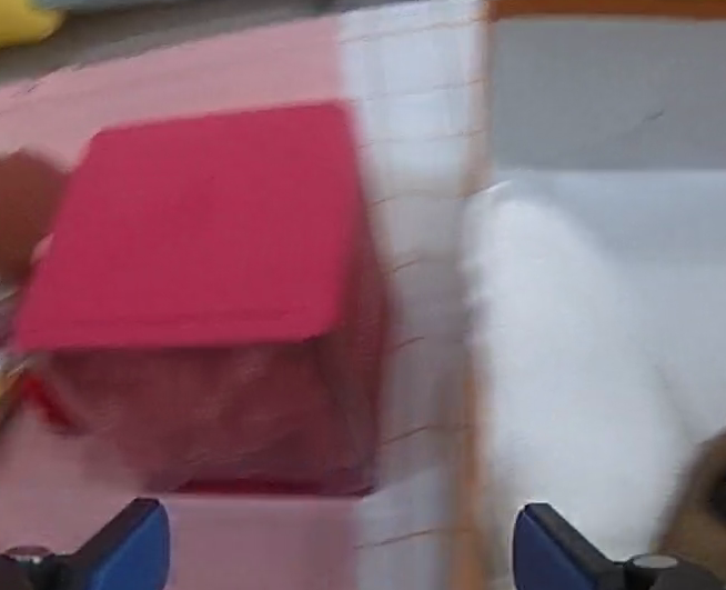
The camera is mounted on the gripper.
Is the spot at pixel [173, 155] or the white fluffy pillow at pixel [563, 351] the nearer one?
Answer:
The white fluffy pillow at pixel [563, 351].
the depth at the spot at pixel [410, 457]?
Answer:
35.6 cm.
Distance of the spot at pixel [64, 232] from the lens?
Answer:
31.0 cm.
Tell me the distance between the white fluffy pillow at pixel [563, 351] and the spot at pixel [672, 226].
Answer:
18.2 cm.
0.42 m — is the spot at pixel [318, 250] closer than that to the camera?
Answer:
Yes.
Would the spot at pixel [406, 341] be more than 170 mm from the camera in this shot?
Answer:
Yes.
